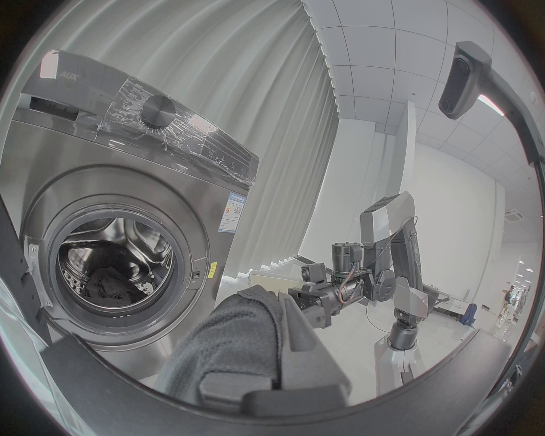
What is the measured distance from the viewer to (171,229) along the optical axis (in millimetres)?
280

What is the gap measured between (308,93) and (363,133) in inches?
69.76

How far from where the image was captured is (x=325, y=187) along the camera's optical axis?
102.33 inches

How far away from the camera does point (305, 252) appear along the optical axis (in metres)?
2.667

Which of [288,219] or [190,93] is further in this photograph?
[288,219]

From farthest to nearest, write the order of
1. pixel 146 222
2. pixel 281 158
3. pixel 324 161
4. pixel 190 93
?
pixel 324 161 → pixel 281 158 → pixel 190 93 → pixel 146 222

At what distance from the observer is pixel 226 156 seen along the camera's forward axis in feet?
1.066

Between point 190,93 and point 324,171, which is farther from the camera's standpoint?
point 324,171

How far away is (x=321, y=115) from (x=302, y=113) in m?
0.609

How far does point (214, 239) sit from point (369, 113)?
3.205 metres

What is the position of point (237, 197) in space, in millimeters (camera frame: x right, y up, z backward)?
(-97, 56, -402)

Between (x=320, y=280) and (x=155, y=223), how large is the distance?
34.2cm

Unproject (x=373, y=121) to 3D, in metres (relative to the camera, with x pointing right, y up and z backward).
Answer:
(1.944, 1.857, -2.163)

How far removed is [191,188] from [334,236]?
256.2cm

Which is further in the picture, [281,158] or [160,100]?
[281,158]

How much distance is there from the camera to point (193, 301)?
0.374 meters

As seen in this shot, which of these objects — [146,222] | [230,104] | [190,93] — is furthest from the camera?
[230,104]

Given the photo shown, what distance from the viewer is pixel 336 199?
2.504 m

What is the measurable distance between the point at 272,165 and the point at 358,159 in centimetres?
208.2

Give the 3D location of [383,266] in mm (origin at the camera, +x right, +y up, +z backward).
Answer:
(219, -95, -240)

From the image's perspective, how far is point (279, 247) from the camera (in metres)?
1.865

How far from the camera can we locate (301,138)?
1.421m

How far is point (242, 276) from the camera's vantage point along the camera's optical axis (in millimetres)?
1350
